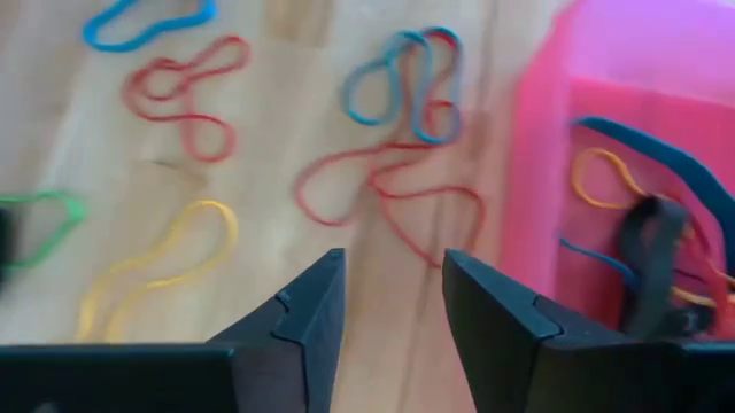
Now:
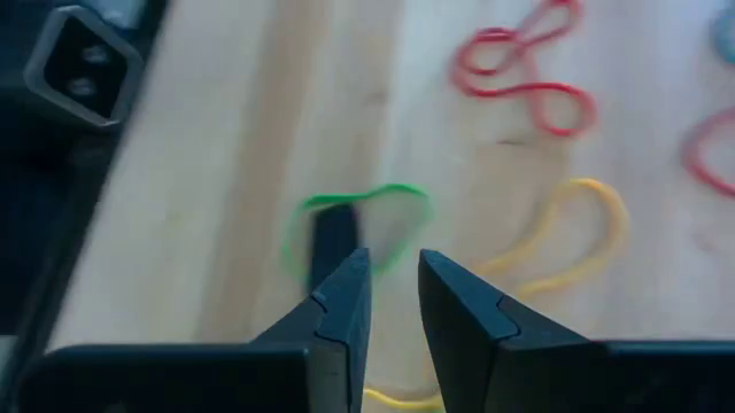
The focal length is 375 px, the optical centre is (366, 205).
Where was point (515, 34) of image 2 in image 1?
[186, 68]
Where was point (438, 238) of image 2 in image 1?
[85, 241]
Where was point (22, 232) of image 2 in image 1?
out of view
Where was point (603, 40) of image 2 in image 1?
[260, 82]
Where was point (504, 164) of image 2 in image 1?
[153, 182]
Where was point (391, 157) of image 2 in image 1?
[58, 167]
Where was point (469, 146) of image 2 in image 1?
[127, 163]
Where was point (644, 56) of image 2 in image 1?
[288, 101]
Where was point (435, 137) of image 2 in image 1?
[101, 152]
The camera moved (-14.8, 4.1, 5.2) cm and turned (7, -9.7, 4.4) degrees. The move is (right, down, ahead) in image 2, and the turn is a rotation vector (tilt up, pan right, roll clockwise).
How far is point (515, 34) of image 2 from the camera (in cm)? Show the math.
In image 1: (186, 68)
Lens distortion: small
With the camera's turn undone = (186, 68) rotated by (-7, 9.7, -4.4) degrees = (256, 135)
Shift in x = 256 − 515 = -259 px
Pixels from centre = 256 − 366 = -110 px
Depth = (focal length × move right − pixels from centre × move ahead) ÷ shift = (375 × (-14.8) − (-110) × 5.2) ÷ (-259) = (-5550 − (-572)) ÷ (-259) = -4978 ÷ (-259) = 19.2 cm
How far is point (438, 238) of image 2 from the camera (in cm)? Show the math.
In image 1: (85, 241)
Lens distortion: small
With the camera's turn undone = (85, 241) rotated by (-7, 9.7, -4.4) degrees = (174, 300)
Shift in x = 174 − 438 = -264 px
Pixels from centre = 174 − 366 = -192 px
Depth = (focal length × move right − pixels from centre × move ahead) ÷ shift = (375 × (-14.8) − (-192) × 5.2) ÷ (-264) = (-5550 − (-998.4)) ÷ (-264) = -4551.6 ÷ (-264) = 17.2 cm
